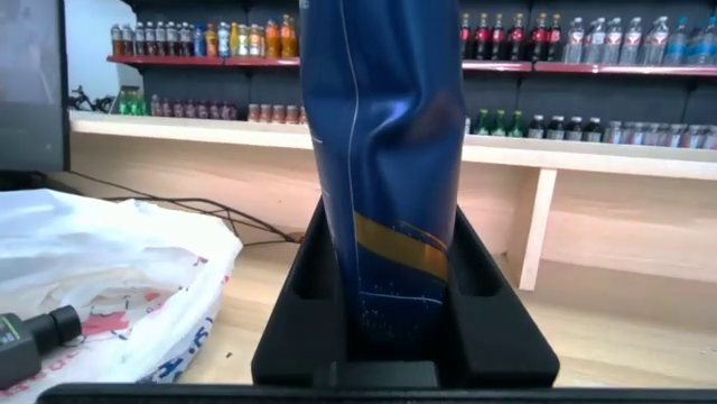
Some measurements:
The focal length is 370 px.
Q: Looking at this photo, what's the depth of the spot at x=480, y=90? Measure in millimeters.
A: 1871mm or so.
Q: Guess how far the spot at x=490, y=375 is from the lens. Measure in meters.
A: Estimated at 0.061m.
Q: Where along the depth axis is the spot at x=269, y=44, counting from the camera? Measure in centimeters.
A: Estimated at 189.2cm.
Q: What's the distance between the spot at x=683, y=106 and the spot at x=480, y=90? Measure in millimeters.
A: My estimate is 917mm.
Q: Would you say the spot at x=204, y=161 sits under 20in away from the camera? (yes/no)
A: no
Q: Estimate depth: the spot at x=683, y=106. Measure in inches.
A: It's 66.2in away.
